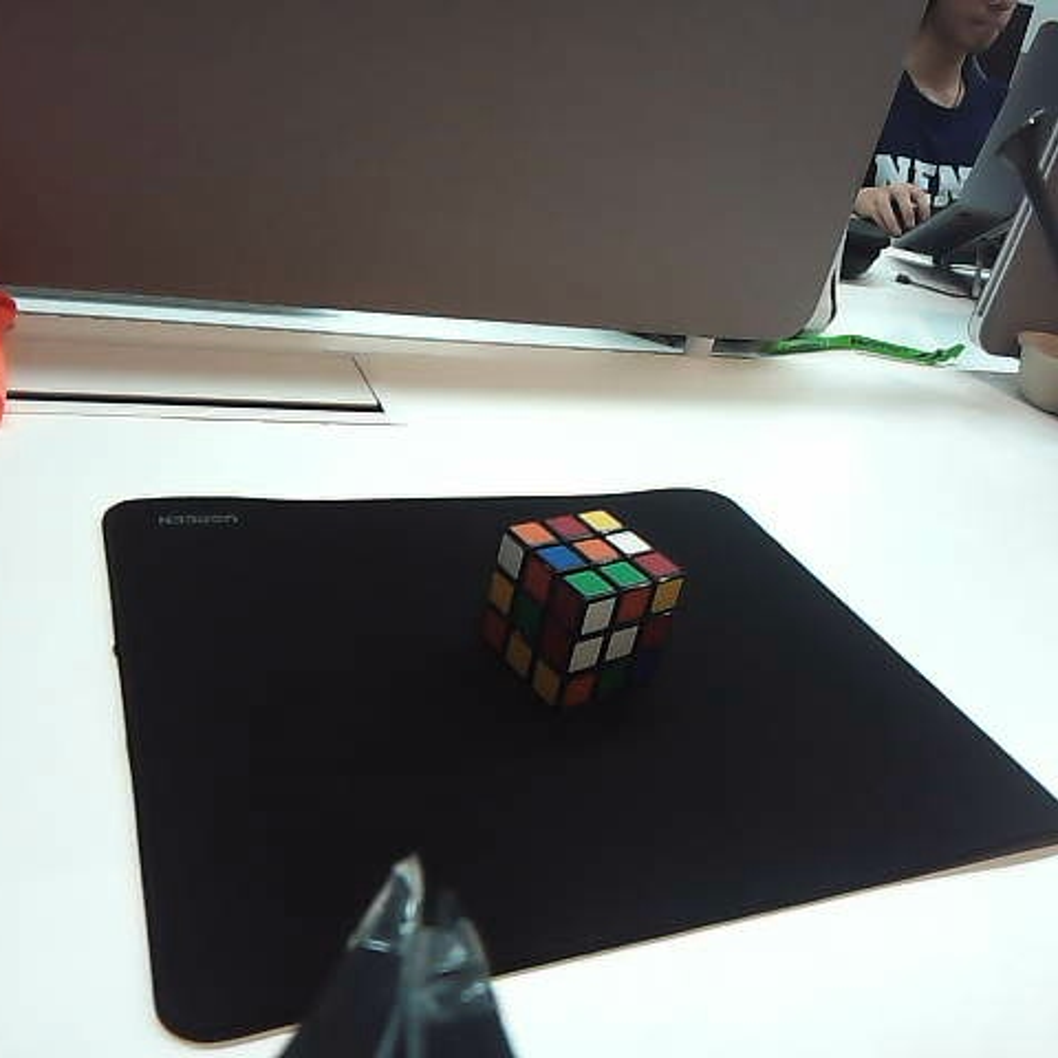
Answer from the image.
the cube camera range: 0.39 metres
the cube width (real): 0.08 metres
